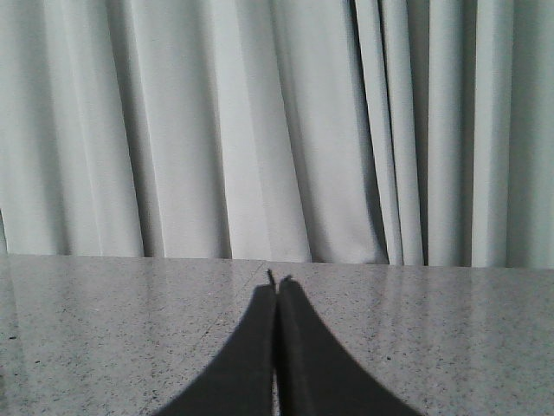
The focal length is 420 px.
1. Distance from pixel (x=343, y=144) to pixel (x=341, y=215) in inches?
4.5 inches
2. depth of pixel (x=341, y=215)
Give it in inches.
26.6 inches
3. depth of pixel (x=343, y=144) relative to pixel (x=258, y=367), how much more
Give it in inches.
22.4 inches
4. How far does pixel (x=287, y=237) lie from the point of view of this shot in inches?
26.4 inches
